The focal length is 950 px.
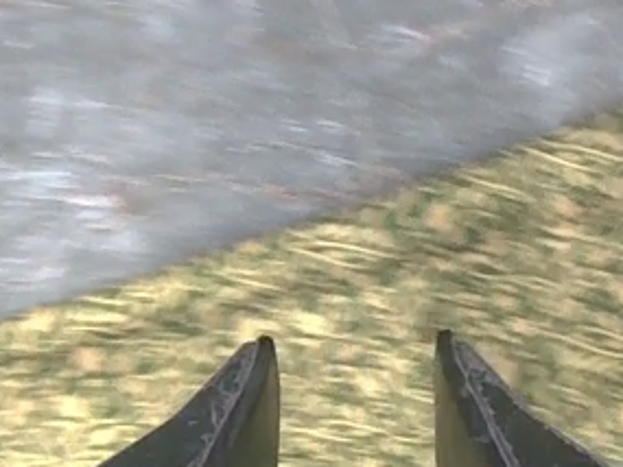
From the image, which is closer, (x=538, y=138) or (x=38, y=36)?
(x=538, y=138)

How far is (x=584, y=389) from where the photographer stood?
21.2 centimetres

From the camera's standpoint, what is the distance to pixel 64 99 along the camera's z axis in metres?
0.239

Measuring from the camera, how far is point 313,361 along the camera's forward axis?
221mm

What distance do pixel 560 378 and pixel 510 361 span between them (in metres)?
0.012

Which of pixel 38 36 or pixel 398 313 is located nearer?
pixel 398 313

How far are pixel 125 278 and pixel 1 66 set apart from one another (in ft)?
0.207

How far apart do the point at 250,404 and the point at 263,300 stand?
0.366 feet

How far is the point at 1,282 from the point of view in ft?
0.780

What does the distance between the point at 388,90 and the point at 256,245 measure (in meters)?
0.049

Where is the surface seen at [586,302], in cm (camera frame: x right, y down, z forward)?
(6.3, 1.6, 21.3)

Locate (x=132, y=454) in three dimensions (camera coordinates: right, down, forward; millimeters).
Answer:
(-18, 23, 98)

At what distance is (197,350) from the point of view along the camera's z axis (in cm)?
22.4

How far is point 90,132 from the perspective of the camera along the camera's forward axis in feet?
0.779

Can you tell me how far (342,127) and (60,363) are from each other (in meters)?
0.088

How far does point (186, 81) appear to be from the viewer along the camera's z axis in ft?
0.770

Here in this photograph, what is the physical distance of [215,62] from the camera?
234 millimetres

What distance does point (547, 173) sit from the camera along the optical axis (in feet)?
0.711

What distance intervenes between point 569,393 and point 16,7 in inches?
6.53

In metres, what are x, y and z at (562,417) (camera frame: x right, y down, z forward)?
(0.058, 0.042, 0.213)
